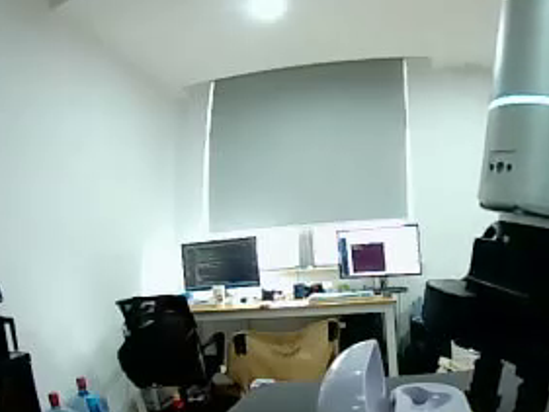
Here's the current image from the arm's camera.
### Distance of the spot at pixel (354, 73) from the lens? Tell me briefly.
About 306 cm.

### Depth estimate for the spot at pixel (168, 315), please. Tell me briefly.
Looks like 206 cm.

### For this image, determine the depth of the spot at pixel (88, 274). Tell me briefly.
Close to 236 cm.

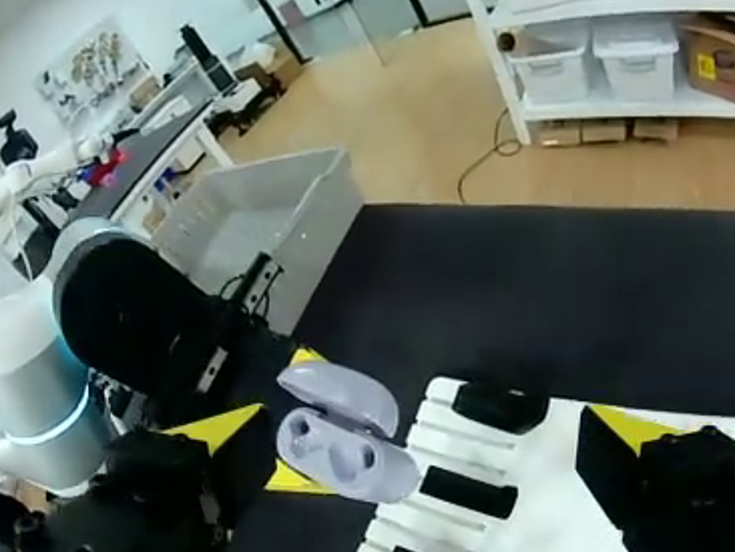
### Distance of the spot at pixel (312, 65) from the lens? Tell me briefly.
About 397 cm.

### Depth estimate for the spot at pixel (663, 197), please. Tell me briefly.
Looks like 113 cm.

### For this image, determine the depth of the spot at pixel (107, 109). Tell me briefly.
Close to 349 cm.

